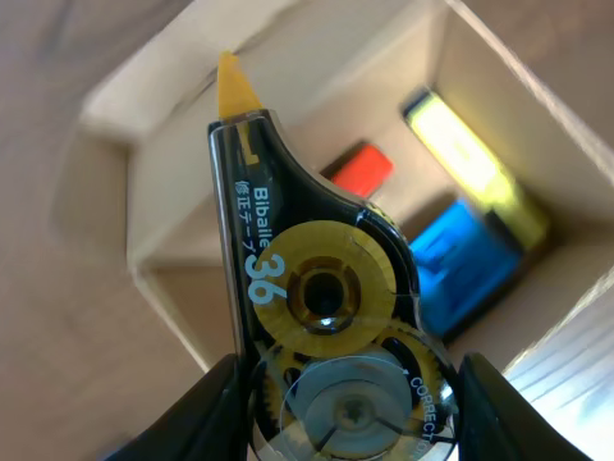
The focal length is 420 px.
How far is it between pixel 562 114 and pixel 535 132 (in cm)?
2.5

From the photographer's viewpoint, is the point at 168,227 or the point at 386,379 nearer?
the point at 386,379

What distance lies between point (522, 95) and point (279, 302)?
6.23 inches

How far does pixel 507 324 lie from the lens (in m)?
0.199

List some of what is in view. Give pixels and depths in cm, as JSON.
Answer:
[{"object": "black-and-yellow correction tape", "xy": [315, 282], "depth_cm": 8.1}, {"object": "box", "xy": [163, 204], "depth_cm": 21.1}]

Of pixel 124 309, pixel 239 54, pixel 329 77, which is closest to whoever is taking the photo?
pixel 329 77

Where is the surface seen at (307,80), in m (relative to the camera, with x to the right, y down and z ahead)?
(0.001, -0.072, 0.199)

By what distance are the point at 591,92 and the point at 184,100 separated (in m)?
0.271

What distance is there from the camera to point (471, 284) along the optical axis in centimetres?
23.7

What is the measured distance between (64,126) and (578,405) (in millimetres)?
406

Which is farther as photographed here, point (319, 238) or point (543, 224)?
point (543, 224)

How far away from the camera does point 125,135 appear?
0.300 meters

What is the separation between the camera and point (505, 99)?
0.627 feet

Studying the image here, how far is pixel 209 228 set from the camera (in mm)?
221

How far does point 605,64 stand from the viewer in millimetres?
249

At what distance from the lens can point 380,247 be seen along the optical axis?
0.079 meters

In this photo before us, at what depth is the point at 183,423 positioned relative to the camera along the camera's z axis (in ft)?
0.209

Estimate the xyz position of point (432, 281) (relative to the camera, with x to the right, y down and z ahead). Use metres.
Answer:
(0.074, 0.030, 0.238)
